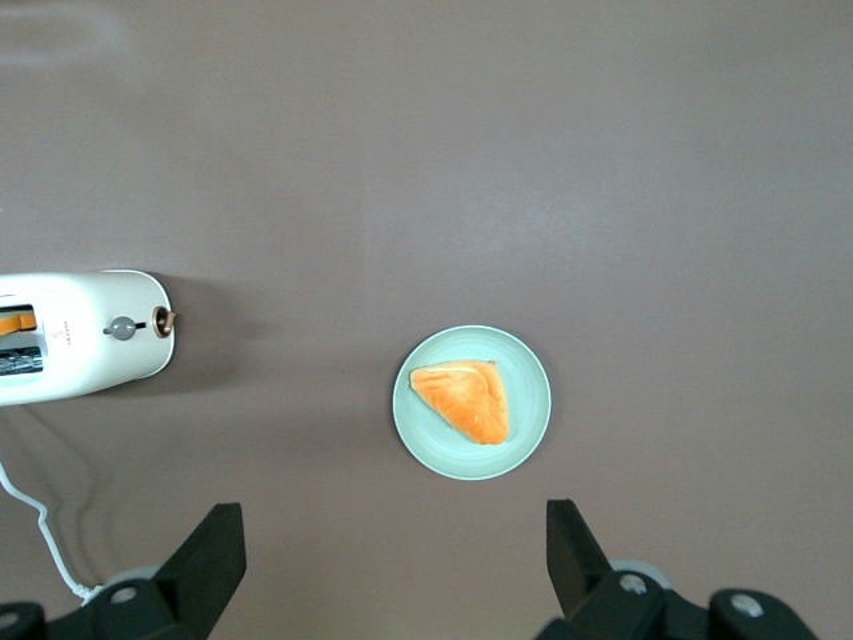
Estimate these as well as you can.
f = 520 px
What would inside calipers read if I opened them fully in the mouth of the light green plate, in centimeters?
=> 17.6 centimetres
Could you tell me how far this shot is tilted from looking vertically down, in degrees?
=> 4°
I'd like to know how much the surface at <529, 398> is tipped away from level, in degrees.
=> 6°
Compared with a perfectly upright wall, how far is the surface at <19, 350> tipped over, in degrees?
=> 80°
